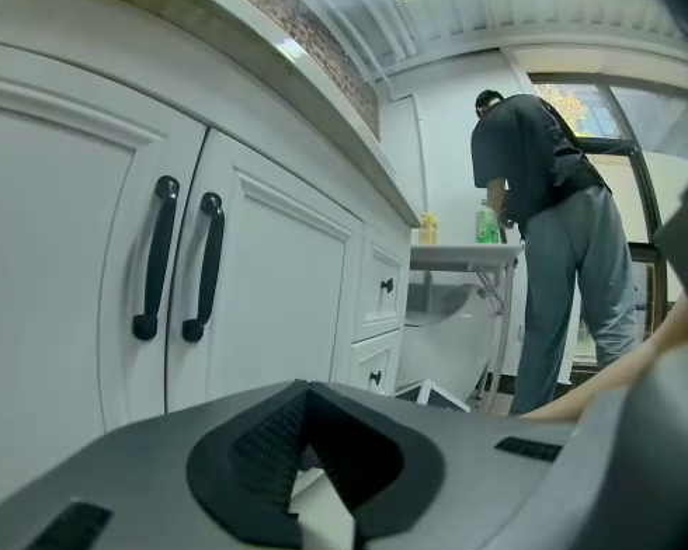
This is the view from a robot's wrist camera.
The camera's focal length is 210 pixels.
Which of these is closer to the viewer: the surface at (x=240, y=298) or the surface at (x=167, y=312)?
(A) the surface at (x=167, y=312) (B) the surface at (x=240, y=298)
A

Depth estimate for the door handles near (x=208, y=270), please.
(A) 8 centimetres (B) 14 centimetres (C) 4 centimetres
B

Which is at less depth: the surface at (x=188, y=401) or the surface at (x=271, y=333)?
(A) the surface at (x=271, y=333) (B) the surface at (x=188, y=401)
B

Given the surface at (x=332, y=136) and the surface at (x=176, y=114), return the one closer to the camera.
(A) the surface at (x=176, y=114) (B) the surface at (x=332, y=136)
A

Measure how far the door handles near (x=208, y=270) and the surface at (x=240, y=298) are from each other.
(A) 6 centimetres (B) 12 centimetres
A

